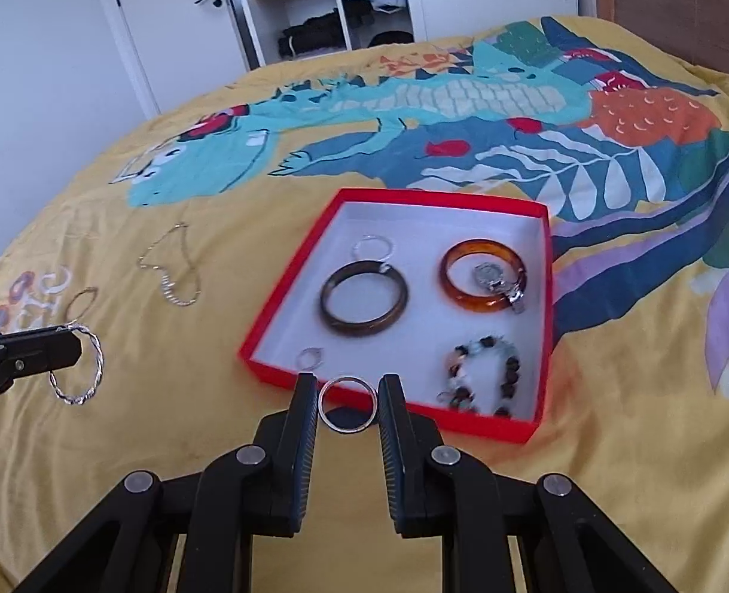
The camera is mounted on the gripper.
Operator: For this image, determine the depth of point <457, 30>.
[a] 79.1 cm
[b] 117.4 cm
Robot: b
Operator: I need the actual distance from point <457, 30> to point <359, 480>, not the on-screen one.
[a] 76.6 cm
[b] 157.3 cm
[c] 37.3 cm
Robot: b
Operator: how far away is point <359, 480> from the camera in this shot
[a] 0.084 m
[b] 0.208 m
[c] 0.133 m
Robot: b
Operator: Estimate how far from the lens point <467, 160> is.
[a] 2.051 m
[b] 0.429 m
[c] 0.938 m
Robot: b
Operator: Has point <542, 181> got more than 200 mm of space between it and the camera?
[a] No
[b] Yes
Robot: b
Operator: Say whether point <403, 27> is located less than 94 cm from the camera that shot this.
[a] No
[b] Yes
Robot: a
